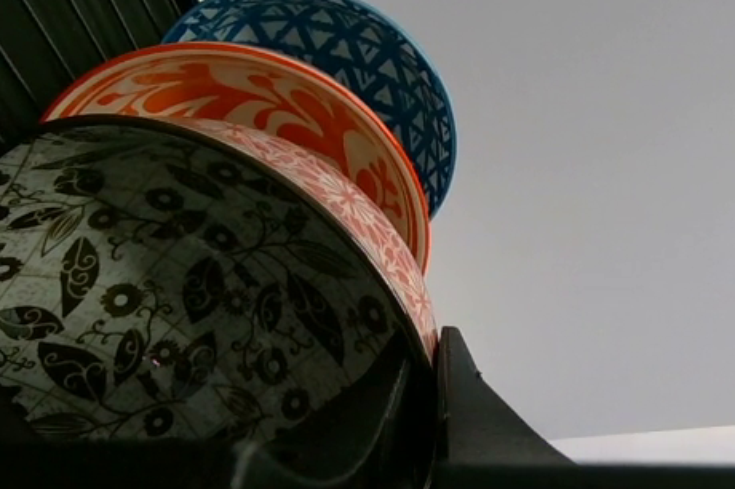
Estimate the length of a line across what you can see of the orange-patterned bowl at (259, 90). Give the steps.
Actual span: about 9.0 cm
Opposite edges: (104, 64), (422, 190)
Span in the image = sqrt((422 - 104)^2 + (190 - 64)^2) = 342 px
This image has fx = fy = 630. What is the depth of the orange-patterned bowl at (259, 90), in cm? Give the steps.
Distance = focal length * actual span / span in the image = 630 * 9.0 / 342 = 16.6 cm
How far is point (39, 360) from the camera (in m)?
0.159
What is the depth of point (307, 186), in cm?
12.3
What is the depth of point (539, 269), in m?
0.640
